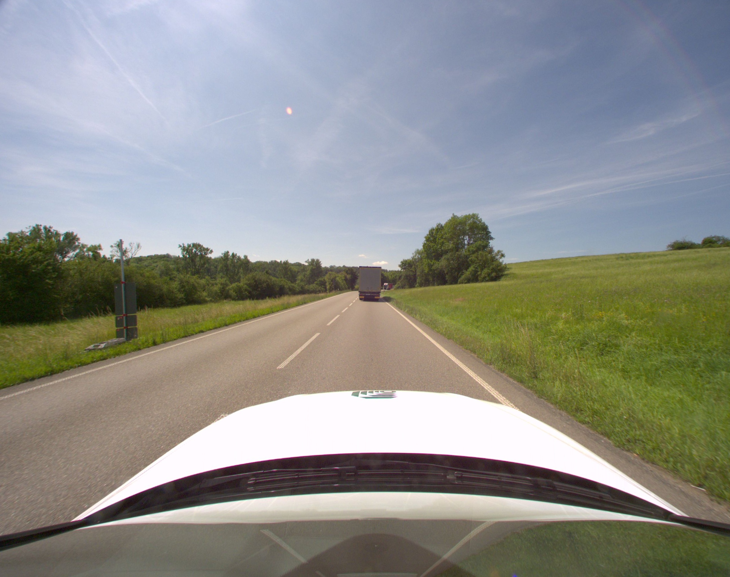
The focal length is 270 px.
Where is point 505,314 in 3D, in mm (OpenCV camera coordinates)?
(5531, 1117, 11138)

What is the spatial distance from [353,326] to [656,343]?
26.6ft

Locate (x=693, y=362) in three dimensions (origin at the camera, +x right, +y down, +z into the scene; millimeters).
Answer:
(5273, 1218, 4457)

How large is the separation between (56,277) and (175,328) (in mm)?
26818

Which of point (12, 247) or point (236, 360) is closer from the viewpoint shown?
point (236, 360)

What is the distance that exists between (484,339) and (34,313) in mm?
36369

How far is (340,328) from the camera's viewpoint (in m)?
10.2

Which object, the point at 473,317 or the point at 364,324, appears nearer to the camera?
the point at 364,324

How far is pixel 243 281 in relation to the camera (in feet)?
225

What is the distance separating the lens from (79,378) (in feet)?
15.6

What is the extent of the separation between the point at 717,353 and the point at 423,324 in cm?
763

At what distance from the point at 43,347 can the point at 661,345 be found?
536 inches

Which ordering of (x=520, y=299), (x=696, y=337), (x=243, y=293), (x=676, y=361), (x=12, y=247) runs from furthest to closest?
1. (x=243, y=293)
2. (x=12, y=247)
3. (x=520, y=299)
4. (x=696, y=337)
5. (x=676, y=361)

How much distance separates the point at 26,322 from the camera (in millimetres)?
23519

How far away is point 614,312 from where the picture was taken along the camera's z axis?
7.99 meters

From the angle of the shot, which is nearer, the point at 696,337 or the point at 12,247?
the point at 696,337

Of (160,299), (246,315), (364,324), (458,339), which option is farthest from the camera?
(160,299)

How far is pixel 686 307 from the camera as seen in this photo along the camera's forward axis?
774 cm

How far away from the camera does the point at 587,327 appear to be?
6.77 metres

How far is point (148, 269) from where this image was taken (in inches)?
1491

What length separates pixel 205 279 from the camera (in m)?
54.2

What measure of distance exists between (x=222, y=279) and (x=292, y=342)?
2378 inches

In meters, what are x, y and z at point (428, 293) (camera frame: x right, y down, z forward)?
(7.58, 0.83, 35.66)
